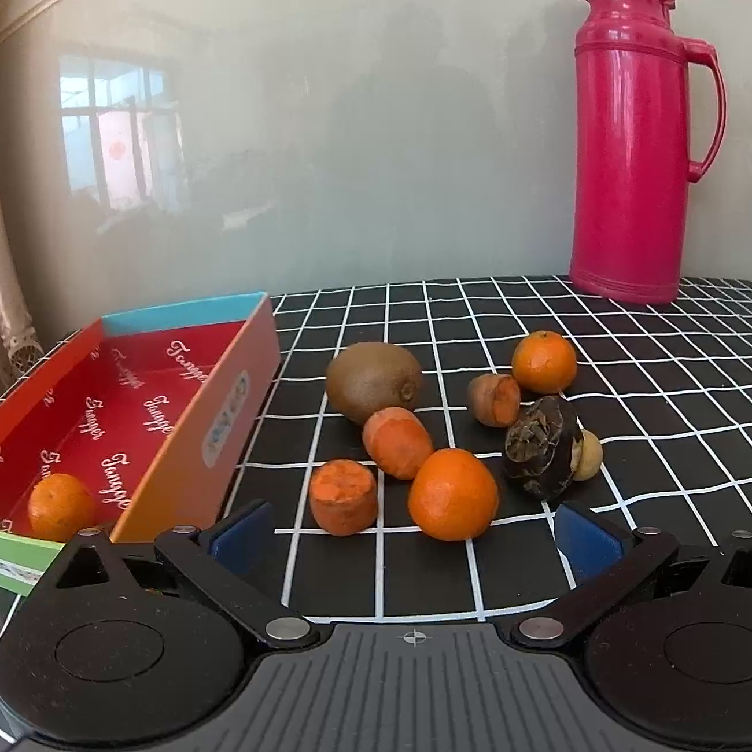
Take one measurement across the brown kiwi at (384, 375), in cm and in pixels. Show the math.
True span ≈ 5.5 cm
Edges: (327, 394), (419, 365)
Span in pixels = √((419 − 327)² + (394 − 365)²) = 96 px
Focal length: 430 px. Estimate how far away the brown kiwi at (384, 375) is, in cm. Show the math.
Depth = focal length × true span ÷ span in pixels = 430 × 5.5 ÷ 96 = 24.6 cm
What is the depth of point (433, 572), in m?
0.167
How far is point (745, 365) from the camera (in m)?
0.293
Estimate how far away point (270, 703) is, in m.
0.043
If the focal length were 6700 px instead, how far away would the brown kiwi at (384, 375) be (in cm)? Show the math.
Depth = focal length × true span ÷ span in pixels = 6700 × 5.5 ÷ 96 = 383.9 cm
